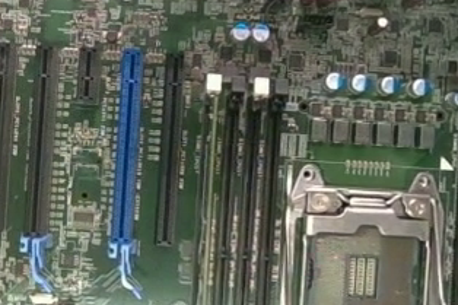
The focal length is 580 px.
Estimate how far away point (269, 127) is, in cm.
27.3
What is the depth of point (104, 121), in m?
0.277
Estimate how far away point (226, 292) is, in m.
0.273
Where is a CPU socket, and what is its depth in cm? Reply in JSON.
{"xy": [363, 295], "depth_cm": 27.3}
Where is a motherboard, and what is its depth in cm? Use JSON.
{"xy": [143, 152], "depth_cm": 27.6}
